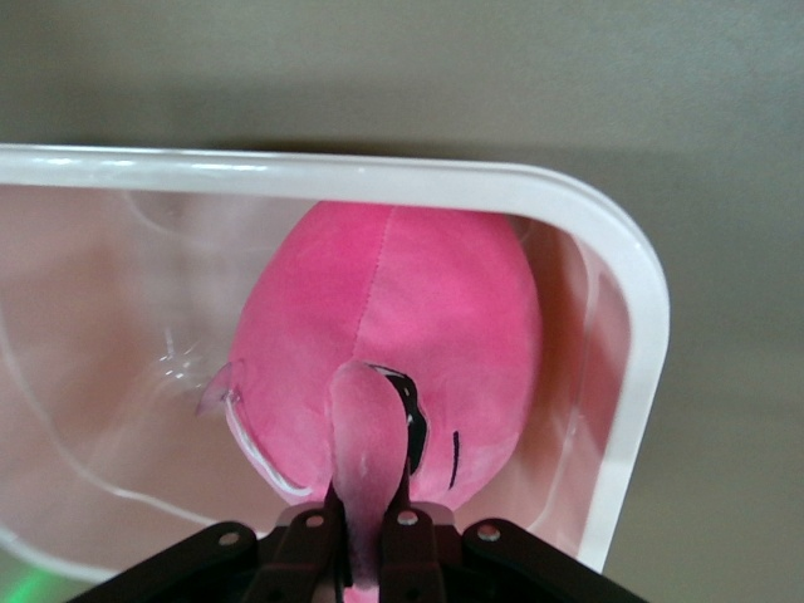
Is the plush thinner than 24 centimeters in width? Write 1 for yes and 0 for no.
1
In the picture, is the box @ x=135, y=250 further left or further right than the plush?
Left
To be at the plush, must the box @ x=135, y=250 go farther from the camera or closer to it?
Closer
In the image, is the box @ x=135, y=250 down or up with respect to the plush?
Up
